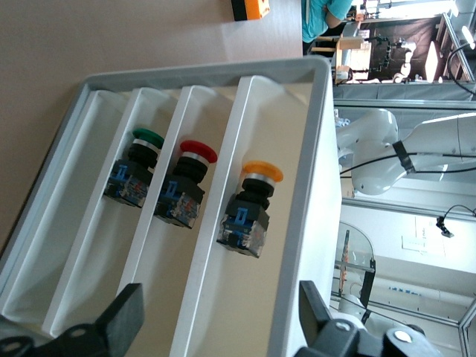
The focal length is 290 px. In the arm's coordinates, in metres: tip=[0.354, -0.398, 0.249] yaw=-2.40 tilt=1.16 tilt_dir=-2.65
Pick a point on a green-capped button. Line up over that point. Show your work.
Green-capped button: pixel (138, 170)
Where the gripper would land: left of the image
Error right in the image ≈ 0.090 m
Error up in the image ≈ 0.034 m
Image right, in the arm's axes = (cos(yaw), sin(yaw)) = (cos(-2.40), sin(-2.40)) = (-0.737, -0.675)
Image up, in the arm's axes = (-sin(yaw), cos(yaw)) = (0.675, -0.737)
Move = error right × image right + error up × image up = 0.090 × (-0.737, -0.675) + 0.034 × (0.675, -0.737) = (-0.043, -0.086) m
Target = tip + move = (0.354, -0.398) + (-0.043, -0.086) = (0.311, -0.484) m
Distance to move = √((-0.043)² + (-0.086)²) = 0.096 m
Lined up to begin with (within 0.02 m)? 0.096 ≥ 0.02, so no
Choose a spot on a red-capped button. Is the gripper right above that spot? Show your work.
Red-capped button: pixel (186, 186)
Where the gripper would land: left of the image
Error right in the image ≈ 0.079 m
Error up in the image ≈ 0.030 m
Image right, in the arm's axes = (cos(yaw), sin(yaw)) = (cos(-2.40), sin(-2.40)) = (-0.737, -0.675)
Image up, in the arm's axes = (-sin(yaw), cos(yaw)) = (0.675, -0.737)
Move = error right × image right + error up × image up = 0.079 × (-0.737, -0.675) + 0.030 × (0.675, -0.737) = (-0.038, -0.075) m
Target = tip + move = (0.354, -0.398) + (-0.038, -0.075) = (0.316, -0.473) m
Distance to move = √((-0.038)² + (-0.075)²) = 0.084 m
Lined up (within 0.02 m)? 0.084 ≥ 0.02, so no
